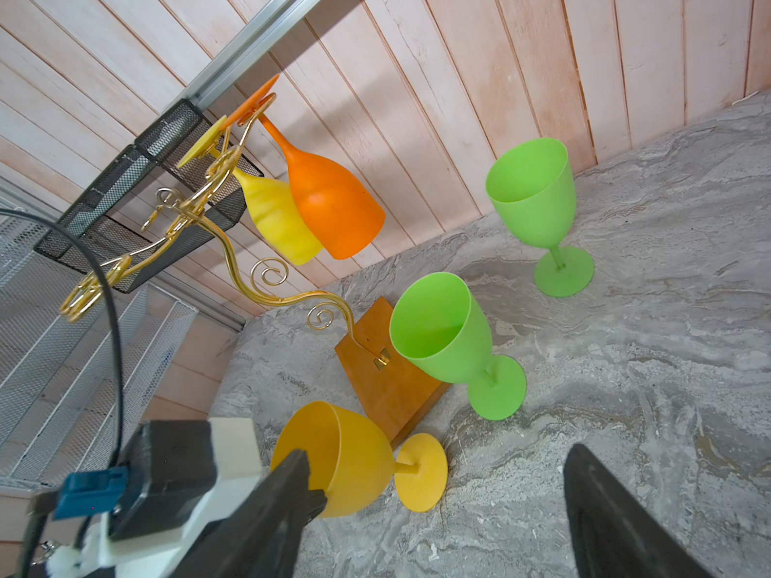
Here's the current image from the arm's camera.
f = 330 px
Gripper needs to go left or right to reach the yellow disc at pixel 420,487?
left
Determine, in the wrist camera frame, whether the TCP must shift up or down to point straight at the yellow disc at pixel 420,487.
down
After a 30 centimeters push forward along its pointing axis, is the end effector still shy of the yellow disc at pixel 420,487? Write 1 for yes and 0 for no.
0
